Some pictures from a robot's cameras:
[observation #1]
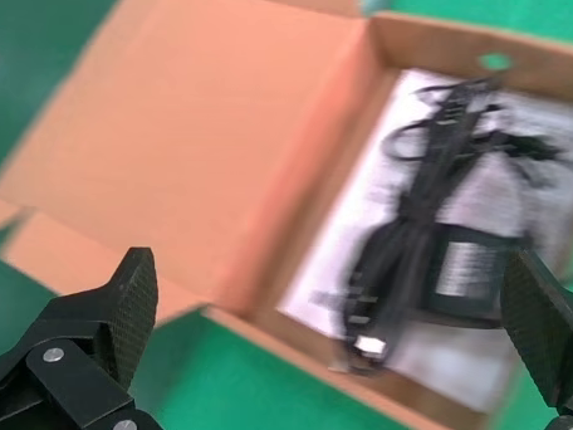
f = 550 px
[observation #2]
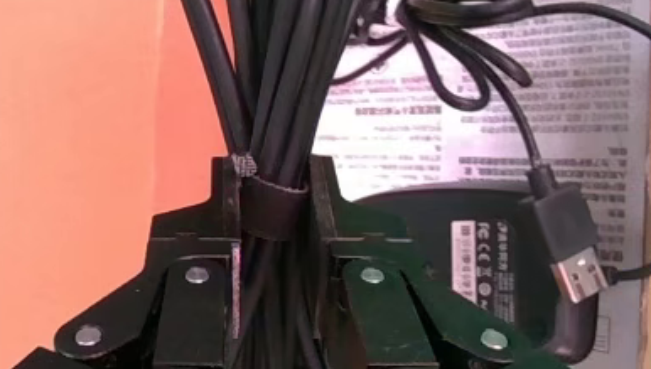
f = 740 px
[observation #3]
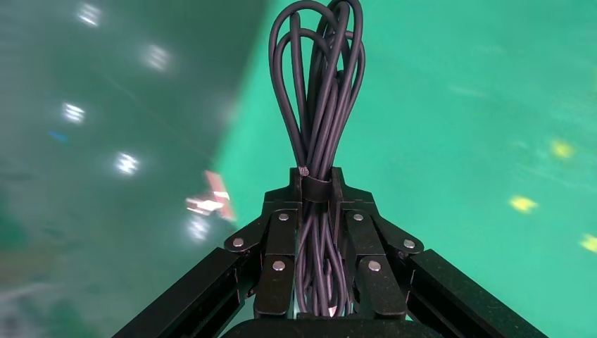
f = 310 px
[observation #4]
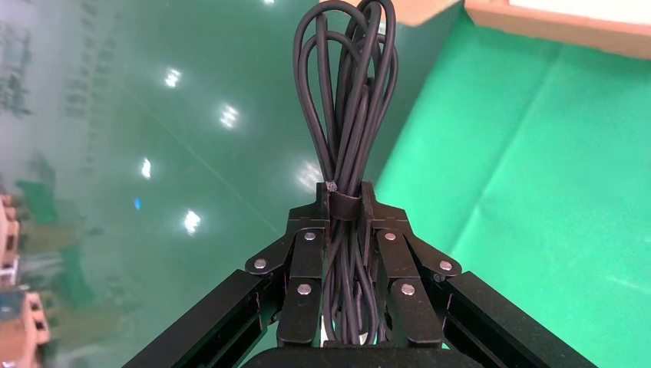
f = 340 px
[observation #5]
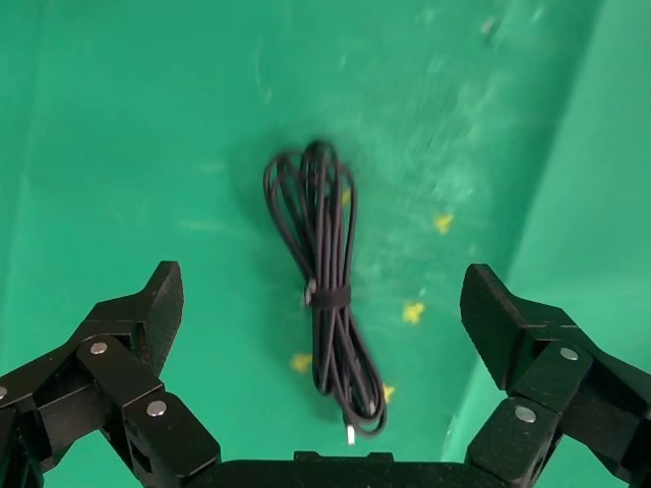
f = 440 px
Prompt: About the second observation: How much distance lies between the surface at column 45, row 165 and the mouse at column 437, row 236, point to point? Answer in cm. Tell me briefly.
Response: About 17.4 centimeters, straight-line.

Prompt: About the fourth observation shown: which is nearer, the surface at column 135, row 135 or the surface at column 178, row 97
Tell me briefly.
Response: The nearer one is the surface at column 178, row 97.

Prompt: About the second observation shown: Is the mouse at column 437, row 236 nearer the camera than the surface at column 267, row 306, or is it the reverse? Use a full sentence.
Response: The surface at column 267, row 306 is closer to the camera.

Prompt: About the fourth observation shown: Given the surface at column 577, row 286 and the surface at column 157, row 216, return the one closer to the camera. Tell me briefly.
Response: The surface at column 577, row 286 sits closer.

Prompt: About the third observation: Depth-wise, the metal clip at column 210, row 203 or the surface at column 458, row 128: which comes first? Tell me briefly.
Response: The nearer one is the surface at column 458, row 128.

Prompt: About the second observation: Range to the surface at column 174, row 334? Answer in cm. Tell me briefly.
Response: 10.6 centimeters, roughly.

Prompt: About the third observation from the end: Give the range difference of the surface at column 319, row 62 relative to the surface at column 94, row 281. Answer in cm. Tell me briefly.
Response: Just about -54.2 centimeters.

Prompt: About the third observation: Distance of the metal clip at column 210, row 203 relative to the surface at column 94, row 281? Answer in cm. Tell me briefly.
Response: roughly 43.7 centimeters

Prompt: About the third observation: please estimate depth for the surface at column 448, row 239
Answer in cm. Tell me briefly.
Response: 32.2 centimeters from the camera.

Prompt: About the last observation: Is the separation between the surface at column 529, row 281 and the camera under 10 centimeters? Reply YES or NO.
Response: NO

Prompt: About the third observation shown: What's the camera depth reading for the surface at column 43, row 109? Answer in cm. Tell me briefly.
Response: I'd say 70.3 centimeters.

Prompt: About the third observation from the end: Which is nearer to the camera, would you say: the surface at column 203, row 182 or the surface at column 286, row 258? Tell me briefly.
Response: the surface at column 286, row 258

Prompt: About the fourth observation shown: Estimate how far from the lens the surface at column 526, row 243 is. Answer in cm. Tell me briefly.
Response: Approximately 33.1 centimeters.

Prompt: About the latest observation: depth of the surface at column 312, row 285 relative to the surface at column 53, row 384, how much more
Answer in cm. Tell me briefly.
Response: Around 18.6 centimeters deeper.

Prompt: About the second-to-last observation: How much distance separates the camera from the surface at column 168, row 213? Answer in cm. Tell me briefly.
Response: The surface at column 168, row 213 sits about 72.1 centimeters away.

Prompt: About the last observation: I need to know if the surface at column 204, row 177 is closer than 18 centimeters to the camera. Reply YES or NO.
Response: NO

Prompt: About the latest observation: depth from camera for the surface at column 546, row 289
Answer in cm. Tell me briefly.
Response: Somewhere near 27.6 centimeters.

